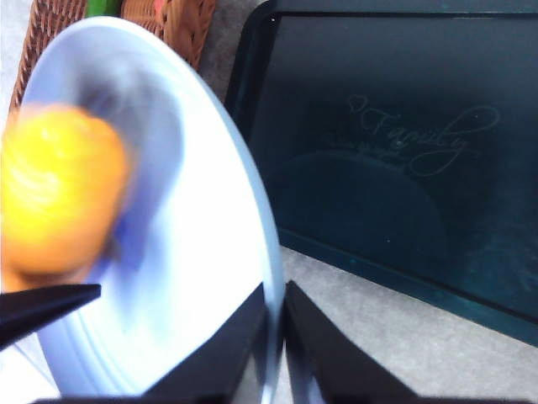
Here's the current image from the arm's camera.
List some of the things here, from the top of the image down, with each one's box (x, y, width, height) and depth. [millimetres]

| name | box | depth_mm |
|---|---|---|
| black tray | [226, 0, 312, 345] | 220 |
| brown wicker basket | [10, 0, 206, 109] | 258 |
| orange fruit | [1, 106, 128, 184] | 167 |

